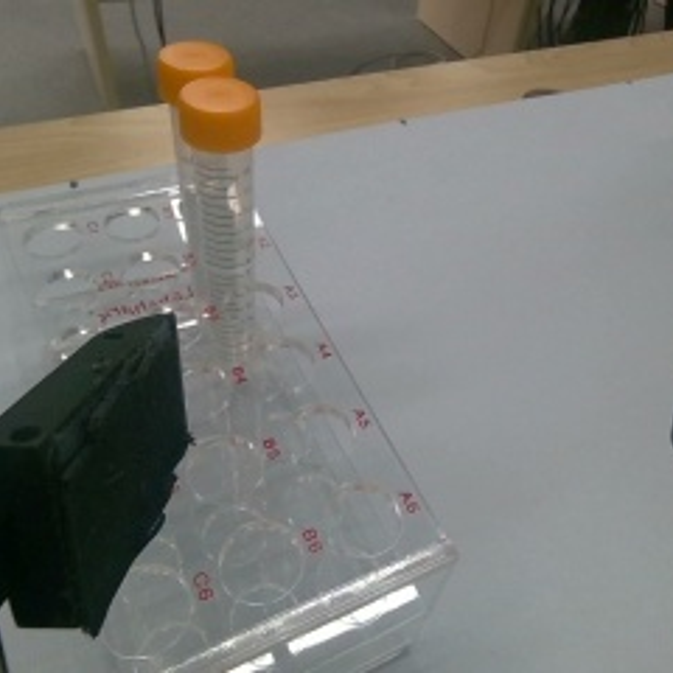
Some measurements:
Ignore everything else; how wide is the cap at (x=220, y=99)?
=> 2.0 centimeters.
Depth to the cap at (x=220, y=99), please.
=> 15.3 centimeters.
